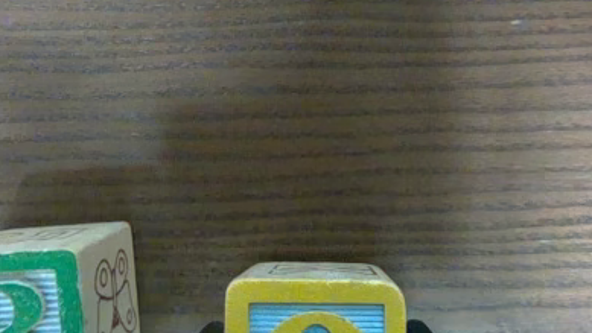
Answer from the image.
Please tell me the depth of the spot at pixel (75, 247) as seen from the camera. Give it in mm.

85

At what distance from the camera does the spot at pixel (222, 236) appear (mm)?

114

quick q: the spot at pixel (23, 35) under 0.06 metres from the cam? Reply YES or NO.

NO

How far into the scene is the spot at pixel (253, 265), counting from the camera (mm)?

110

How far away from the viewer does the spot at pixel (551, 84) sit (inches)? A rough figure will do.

4

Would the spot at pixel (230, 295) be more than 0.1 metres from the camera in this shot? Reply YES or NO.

NO

